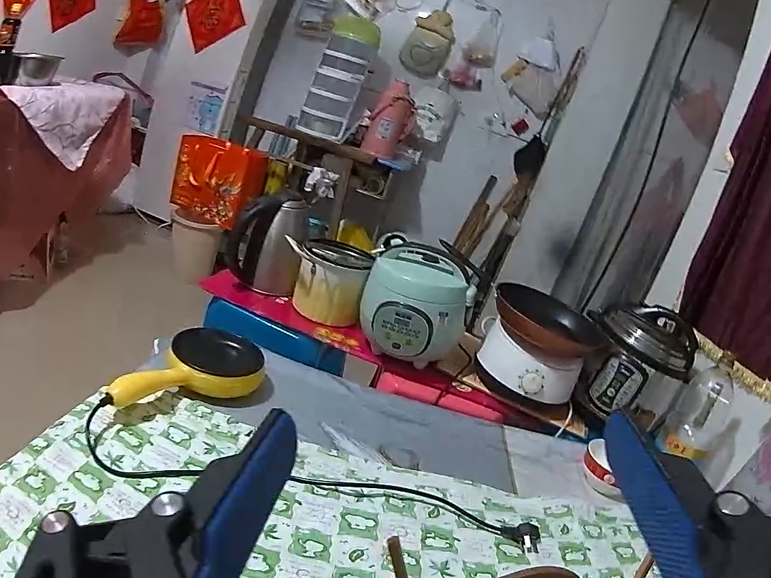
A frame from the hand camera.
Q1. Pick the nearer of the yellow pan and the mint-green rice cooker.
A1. the yellow pan

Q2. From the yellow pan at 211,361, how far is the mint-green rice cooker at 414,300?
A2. approx. 38.0 cm

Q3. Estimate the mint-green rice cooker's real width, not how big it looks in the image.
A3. approx. 20.3 cm

